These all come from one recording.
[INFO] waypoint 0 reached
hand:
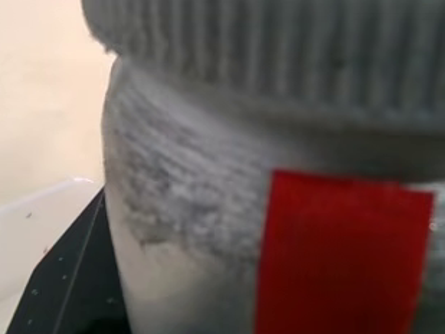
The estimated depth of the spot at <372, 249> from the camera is 0.055 m.
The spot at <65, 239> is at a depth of 0.075 m.
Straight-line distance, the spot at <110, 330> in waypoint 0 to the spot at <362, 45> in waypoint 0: 0.040 m.
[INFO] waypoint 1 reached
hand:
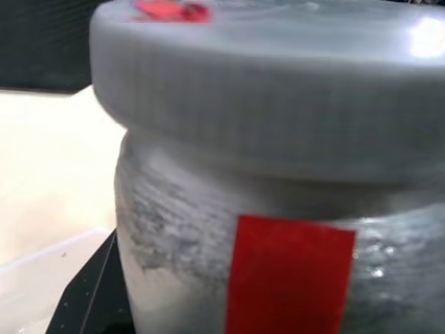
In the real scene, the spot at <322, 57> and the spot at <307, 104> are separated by 0.006 m, point to point.
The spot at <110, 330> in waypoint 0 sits 0.064 m from the camera.
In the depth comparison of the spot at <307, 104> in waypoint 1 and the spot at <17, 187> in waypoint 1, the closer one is the spot at <307, 104> in waypoint 1.
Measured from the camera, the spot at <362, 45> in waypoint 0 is 0.048 m away.
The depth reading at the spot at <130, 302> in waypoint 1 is 0.063 m.
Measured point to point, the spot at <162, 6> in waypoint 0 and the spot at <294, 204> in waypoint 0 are 0.023 m apart.
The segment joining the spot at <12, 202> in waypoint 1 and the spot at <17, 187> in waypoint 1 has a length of 0.026 m.
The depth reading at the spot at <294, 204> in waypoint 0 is 0.055 m.
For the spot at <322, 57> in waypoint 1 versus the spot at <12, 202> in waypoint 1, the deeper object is the spot at <12, 202> in waypoint 1.
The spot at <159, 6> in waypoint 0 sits 0.053 m from the camera.
